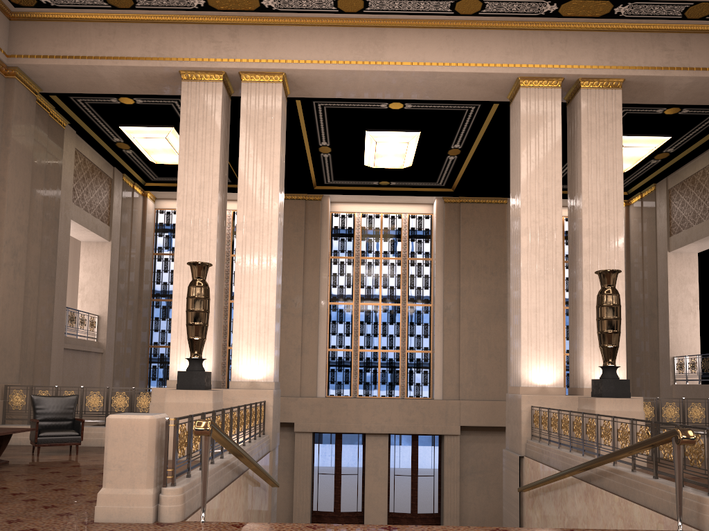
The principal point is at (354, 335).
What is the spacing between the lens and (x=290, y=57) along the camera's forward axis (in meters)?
10.3

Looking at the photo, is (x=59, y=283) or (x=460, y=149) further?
(x=460, y=149)

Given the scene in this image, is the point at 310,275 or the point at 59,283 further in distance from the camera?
the point at 310,275

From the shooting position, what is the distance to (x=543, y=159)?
10314 millimetres

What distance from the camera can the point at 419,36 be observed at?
1030 cm

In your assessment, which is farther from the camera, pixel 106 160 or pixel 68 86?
pixel 106 160

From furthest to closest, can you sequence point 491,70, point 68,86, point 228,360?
1. point 228,360
2. point 68,86
3. point 491,70

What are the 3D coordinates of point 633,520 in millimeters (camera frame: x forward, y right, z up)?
(5827, 2662, -1775)

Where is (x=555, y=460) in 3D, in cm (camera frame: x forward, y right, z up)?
(819, 270, -168)

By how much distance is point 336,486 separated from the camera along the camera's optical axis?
1659cm

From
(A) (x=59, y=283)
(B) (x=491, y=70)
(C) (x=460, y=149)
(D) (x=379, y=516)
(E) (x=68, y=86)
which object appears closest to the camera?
(B) (x=491, y=70)

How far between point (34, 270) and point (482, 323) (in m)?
11.0

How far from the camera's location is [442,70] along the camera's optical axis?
33.6 ft

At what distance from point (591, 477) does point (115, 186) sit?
43.0 ft

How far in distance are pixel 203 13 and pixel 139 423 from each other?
8256 millimetres

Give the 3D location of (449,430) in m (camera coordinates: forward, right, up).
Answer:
(16.23, 2.53, -2.53)

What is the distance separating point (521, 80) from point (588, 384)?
5261 mm

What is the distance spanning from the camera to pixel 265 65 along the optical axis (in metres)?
10.3

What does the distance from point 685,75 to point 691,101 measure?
1067mm

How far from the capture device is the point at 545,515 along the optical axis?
848 centimetres

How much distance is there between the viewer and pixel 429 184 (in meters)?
16.5

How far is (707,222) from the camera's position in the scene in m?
13.4

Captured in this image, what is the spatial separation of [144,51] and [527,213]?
7011 millimetres
